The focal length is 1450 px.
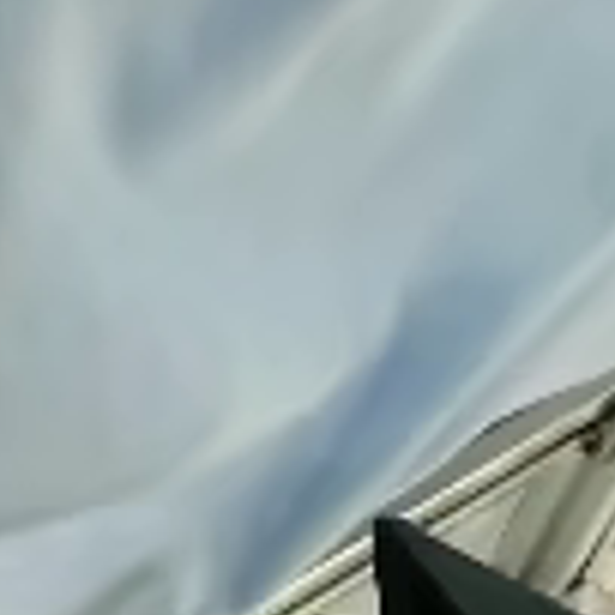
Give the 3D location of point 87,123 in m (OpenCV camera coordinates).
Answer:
(-0.022, -0.019, 0.146)

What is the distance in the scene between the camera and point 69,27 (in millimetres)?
134

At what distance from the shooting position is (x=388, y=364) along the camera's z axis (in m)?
0.231

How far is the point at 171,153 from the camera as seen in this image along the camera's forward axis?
159 millimetres

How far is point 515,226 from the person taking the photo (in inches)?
8.96

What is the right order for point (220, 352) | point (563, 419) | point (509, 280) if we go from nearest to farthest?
point (220, 352), point (509, 280), point (563, 419)

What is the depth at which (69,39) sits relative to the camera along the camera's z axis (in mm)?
135

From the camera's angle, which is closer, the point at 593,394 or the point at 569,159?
the point at 569,159

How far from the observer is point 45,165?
145mm

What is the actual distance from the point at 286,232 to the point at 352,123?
17 millimetres

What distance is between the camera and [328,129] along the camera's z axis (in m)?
0.179

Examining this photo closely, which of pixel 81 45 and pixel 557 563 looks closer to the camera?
pixel 81 45

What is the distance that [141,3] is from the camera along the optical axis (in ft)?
0.454

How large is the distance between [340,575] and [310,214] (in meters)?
0.108

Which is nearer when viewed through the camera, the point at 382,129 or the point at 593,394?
the point at 382,129

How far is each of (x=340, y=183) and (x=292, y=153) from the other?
1.4 centimetres

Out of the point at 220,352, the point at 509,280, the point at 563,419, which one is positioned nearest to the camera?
the point at 220,352

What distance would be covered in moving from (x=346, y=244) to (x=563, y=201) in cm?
4.5

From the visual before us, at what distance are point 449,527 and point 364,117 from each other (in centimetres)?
13.2

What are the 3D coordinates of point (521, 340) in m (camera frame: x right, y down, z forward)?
(0.035, 0.006, 0.247)

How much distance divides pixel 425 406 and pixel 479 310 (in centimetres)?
1.8

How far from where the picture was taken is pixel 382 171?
0.196 meters

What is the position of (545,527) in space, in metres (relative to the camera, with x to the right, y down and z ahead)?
(0.053, 0.050, 0.335)
